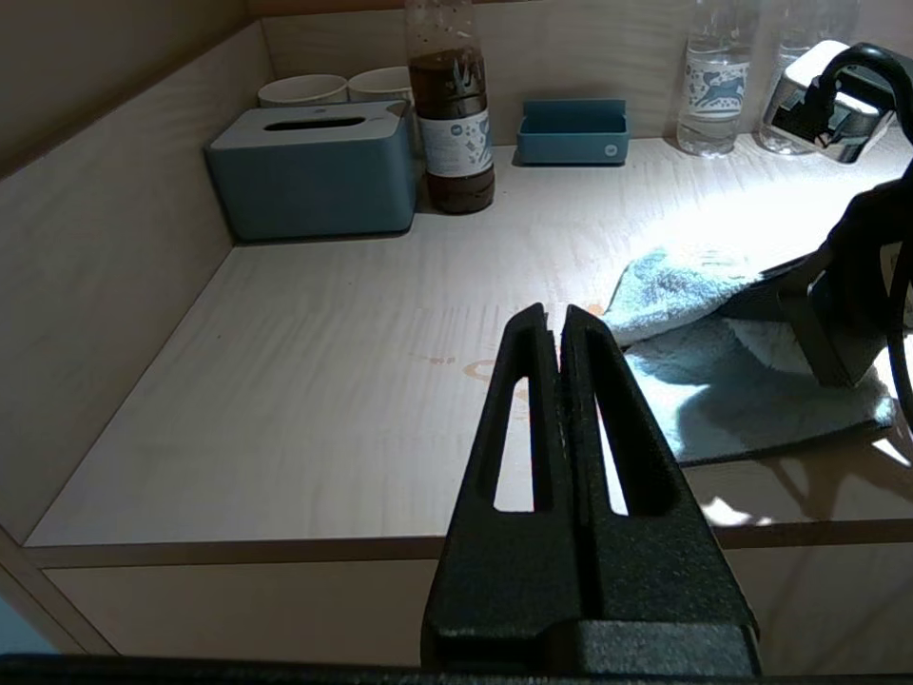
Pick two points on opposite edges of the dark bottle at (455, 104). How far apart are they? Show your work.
True size ≈ 6.1 cm
Edges: (415, 109), (486, 101)
Size in pixels = √((486 − 415)² + (109 − 101)²) = 71 px
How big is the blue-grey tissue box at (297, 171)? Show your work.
True size ≈ 16.8 cm
Edges: (212, 177), (412, 165)
Size in pixels = √((412 − 212)² + (177 − 165)²) = 200 px
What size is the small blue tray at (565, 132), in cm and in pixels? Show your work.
True size ≈ 11.7 cm
Edges: (519, 132), (628, 132)
Size in pixels = 628 − 519 = 109 px
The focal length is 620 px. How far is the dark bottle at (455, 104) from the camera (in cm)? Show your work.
Depth = focal length × true size / size in pixels = 620 × 6.1 / 71 = 53.3 cm
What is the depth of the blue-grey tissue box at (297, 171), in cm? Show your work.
Depth = focal length × true size / size in pixels = 620 × 16.8 / 200 = 52.1 cm
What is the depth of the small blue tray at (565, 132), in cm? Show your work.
Depth = focal length × true size / size in pixels = 620 × 11.7 / 109 = 66.6 cm
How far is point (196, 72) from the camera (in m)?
0.507
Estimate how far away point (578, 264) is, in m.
0.507
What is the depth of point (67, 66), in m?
0.383
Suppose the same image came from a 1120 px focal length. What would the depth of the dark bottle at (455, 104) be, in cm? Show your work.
Depth = focal length × true size / size in pixels = 1120 × 6.1 / 71 = 96.2 cm
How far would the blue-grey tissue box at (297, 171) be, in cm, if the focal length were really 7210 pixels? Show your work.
Depth = focal length × true size / size in pixels = 7210 × 16.8 / 200 = 605.6 cm
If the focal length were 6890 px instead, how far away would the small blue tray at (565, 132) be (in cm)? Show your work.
Depth = focal length × true size / size in pixels = 6890 × 11.7 / 109 = 739.6 cm
